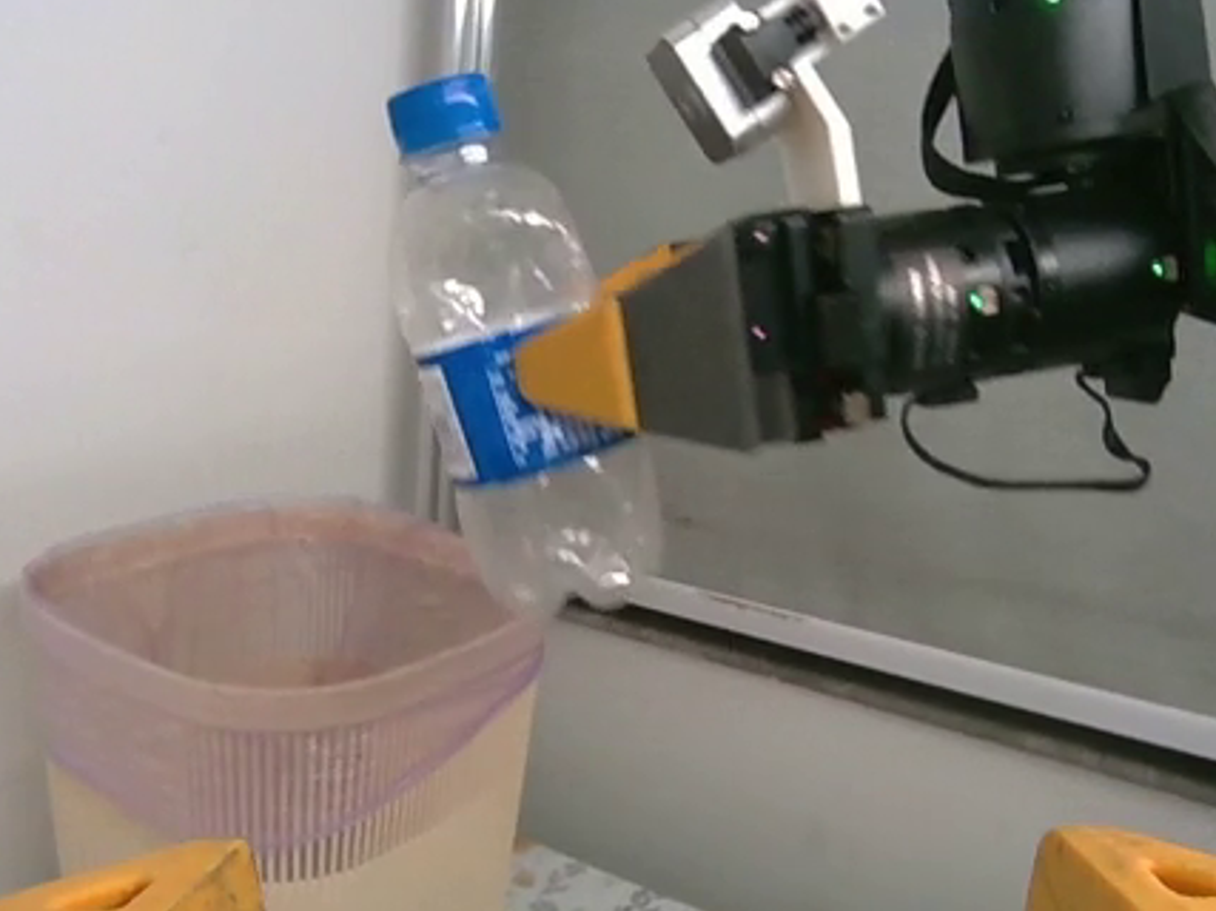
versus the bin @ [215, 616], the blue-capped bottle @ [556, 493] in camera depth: closer
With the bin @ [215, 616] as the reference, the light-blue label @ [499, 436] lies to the right in the picture.
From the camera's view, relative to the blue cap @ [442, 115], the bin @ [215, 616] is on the left.
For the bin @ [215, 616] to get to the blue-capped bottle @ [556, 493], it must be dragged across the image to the right.
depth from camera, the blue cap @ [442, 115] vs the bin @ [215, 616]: closer
